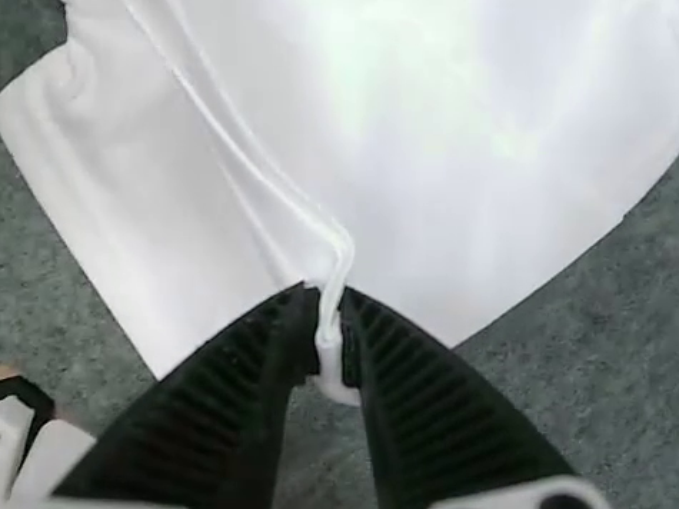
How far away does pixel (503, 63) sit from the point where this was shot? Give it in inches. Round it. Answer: 8 in from the camera.
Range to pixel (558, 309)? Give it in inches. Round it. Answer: Maybe 10 in.
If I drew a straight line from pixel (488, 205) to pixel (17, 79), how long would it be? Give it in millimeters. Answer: Best guess: 153 mm.
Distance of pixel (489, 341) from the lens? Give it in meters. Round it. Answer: The depth is 0.25 m.
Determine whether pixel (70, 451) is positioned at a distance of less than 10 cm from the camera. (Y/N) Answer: N
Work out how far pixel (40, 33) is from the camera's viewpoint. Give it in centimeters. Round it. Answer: The depth is 20 cm.
